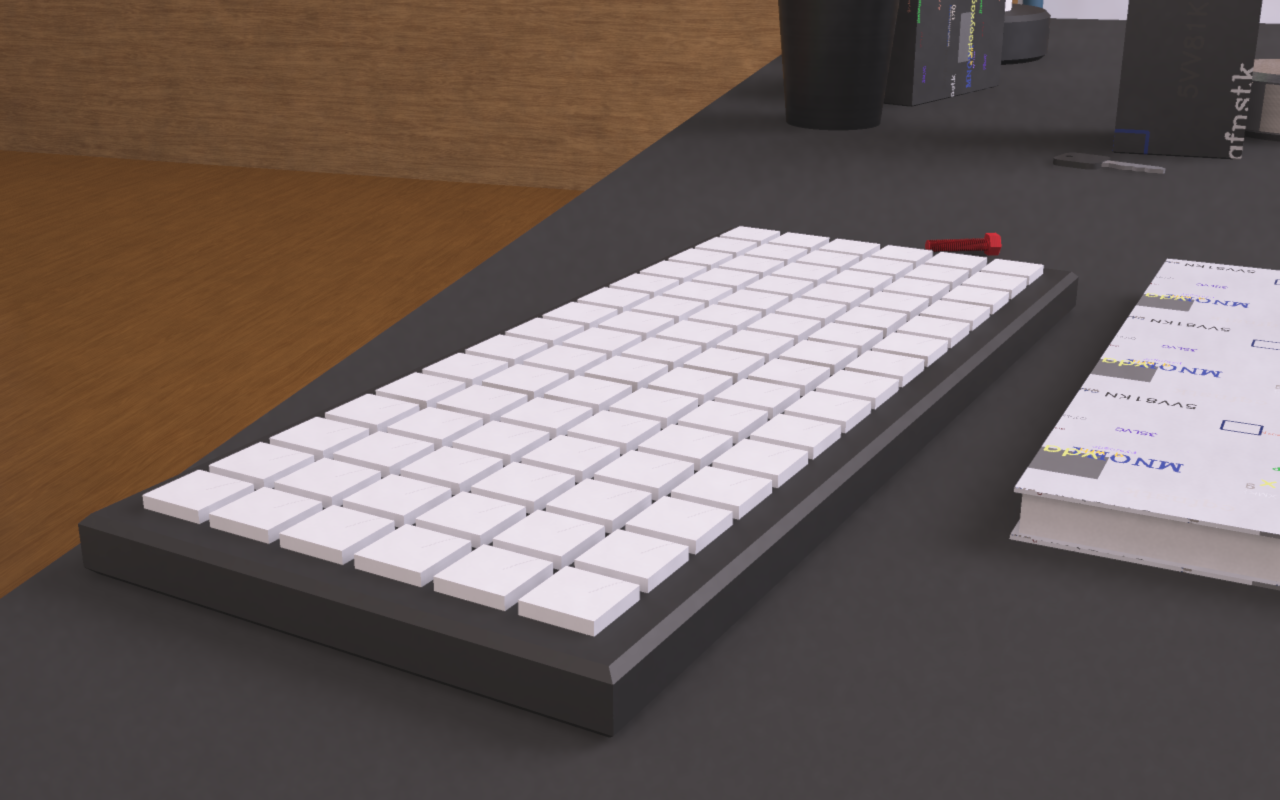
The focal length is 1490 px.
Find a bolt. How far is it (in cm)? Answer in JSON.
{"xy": [961, 245], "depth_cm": 56.8}
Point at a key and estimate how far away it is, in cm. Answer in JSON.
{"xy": [1100, 163], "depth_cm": 73.2}
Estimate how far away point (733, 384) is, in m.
0.388
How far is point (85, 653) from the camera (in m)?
0.285
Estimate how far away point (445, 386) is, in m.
0.378
